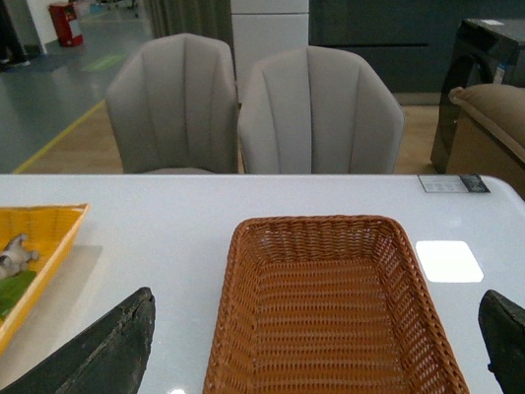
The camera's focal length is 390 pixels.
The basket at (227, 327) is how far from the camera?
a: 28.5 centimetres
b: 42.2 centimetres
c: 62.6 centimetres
b: 42.2 centimetres
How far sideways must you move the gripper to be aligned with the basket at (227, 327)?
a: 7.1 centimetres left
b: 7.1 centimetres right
a: 7.1 centimetres left
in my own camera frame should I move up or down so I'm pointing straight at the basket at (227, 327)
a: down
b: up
a: down
